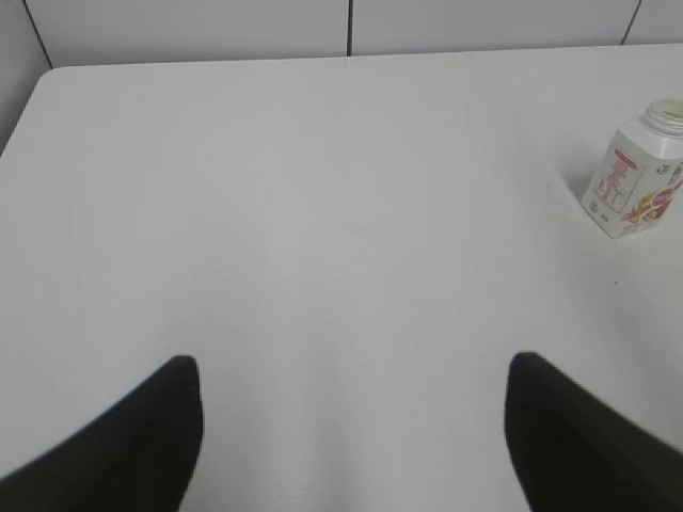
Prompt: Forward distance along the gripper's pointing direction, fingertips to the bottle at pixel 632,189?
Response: around 297 millimeters

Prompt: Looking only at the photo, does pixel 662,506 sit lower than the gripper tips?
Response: yes

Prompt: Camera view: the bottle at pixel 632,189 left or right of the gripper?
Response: right

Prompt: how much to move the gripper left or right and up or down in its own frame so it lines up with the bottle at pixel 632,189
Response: right by 220 millimeters / down by 35 millimeters

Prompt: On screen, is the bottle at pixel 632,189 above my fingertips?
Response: yes

